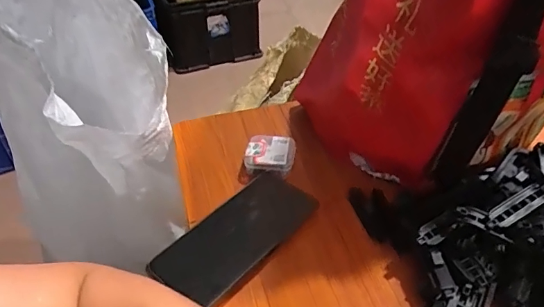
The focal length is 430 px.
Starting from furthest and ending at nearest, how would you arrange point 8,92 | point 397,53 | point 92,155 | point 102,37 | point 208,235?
point 102,37, point 8,92, point 92,155, point 208,235, point 397,53

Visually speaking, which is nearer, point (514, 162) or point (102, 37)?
point (514, 162)

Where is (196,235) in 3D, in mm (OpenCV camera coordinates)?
(-74, 80, 420)

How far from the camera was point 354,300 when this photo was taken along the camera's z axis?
37.2 centimetres

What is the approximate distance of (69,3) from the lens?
0.658 metres

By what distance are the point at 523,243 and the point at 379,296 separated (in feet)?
0.409

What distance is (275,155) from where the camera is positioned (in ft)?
1.586

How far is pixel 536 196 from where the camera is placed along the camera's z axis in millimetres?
372

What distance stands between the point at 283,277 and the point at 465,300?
0.152 m

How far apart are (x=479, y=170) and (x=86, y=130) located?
41.0 cm

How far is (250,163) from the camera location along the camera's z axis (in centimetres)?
48.6

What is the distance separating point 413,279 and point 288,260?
11.3 cm

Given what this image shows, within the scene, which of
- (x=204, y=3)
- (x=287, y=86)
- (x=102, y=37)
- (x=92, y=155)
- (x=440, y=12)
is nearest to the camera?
(x=440, y=12)

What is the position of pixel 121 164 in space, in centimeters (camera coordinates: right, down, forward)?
(-18.0, 1.3, 51.6)

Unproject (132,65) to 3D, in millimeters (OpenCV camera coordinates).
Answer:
(-199, -126, 615)

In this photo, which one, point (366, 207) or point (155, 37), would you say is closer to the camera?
point (366, 207)

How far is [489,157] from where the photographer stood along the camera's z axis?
1.469 feet

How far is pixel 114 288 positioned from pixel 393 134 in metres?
0.308

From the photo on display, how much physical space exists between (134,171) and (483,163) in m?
0.402

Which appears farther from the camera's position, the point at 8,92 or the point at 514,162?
the point at 8,92

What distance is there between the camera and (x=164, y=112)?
0.500 meters

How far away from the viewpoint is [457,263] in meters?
0.367

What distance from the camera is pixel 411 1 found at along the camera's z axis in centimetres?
33.3
